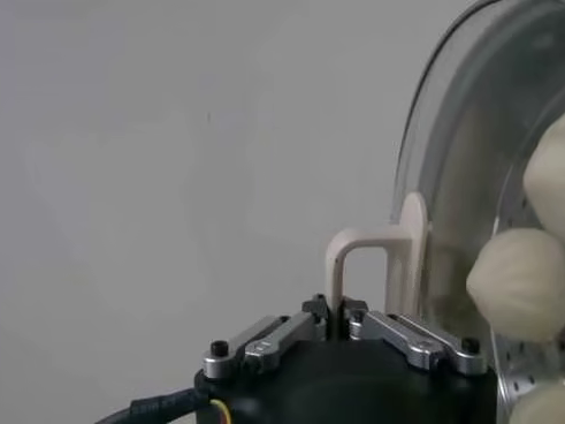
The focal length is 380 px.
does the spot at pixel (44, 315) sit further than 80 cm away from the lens No.
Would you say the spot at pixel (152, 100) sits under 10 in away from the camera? No.
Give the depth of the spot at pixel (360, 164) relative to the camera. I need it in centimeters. Approximately 51.7 cm.
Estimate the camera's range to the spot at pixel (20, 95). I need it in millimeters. Approximately 551 mm.
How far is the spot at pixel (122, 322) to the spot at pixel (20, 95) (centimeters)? Approximately 34.9 cm.
